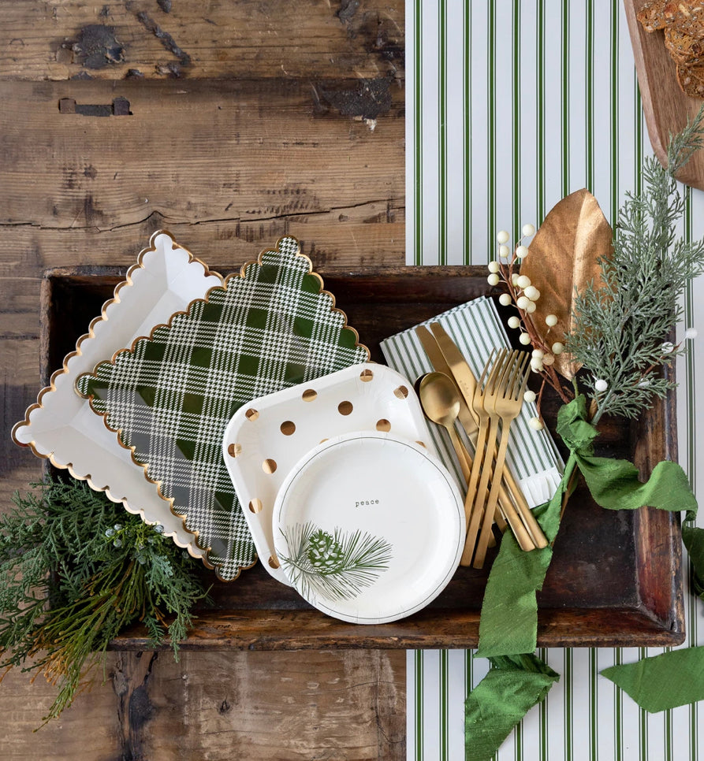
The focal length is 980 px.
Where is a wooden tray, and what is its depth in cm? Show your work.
Location: (590, 541)
Opposite edges: (46, 347), (680, 607)
Size in pixels = sqrt((680 - 46)**2 + (607 - 347)**2) = 685 px
True size ~ 64.6 cm
Distance from the camera = focal length * true size / size in pixels = 980 * 64.6 / 685 = 92.4 cm
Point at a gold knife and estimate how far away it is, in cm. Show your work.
Location: (468, 395)
Opposite edges: (435, 322), (541, 546)
Size in pixels = sqrt((541 - 435)**2 + (546 - 322)**2) = 248 px
True size ~ 23.4 cm
Distance from the camera = focal length * true size / size in pixels = 980 * 23.4 / 248 = 92.5 cm
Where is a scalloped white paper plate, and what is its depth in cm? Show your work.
Location: (105, 337)
Opposite edges: (91, 486), (157, 233)
Size in pixels = sqrt((157 - 91)**2 + (486 - 233)**2) = 261 px
True size ~ 23.8 cm
Distance from the camera = focal length * true size / size in pixels = 980 * 23.8 / 261 = 89.4 cm
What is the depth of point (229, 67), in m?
0.987
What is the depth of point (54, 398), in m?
0.867
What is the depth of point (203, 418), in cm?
89.4
